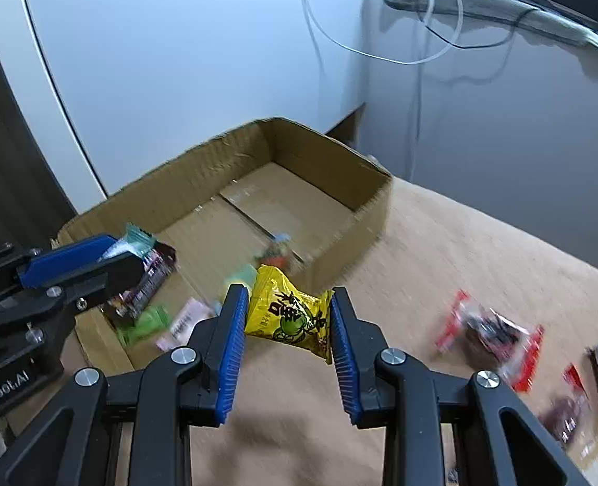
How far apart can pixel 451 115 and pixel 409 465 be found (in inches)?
28.11

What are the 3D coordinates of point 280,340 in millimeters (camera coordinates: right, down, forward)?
(-6, 36, 113)

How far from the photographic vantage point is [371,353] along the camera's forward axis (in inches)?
3.38

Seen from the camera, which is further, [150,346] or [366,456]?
[150,346]

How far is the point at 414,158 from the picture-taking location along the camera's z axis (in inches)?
29.18

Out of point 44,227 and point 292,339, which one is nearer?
point 292,339

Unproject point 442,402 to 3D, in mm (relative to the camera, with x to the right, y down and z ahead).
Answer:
(37, 41, 69)

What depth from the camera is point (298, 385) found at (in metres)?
0.208

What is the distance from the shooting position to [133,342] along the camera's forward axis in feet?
0.730

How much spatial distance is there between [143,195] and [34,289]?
19.0 cm

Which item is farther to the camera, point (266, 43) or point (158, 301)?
point (266, 43)

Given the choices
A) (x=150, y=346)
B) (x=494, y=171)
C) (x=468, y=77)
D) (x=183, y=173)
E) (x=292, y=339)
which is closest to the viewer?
(x=292, y=339)

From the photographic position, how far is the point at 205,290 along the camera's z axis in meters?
0.256

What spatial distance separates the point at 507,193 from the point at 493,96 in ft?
0.747

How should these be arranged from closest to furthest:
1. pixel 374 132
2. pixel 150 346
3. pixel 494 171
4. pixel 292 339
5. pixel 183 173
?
pixel 292 339 < pixel 150 346 < pixel 183 173 < pixel 494 171 < pixel 374 132

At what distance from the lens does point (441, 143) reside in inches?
26.21

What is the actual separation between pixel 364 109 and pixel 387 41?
0.194 metres

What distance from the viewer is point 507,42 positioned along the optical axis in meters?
0.421

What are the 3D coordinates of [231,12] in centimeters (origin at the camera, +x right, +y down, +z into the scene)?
(-8.2, -28.6, 32.0)

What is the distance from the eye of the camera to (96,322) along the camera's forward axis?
0.684 feet

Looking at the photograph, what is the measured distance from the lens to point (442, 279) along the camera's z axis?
0.832 ft

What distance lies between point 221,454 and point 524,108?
28.00 inches

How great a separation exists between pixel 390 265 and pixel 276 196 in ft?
0.435
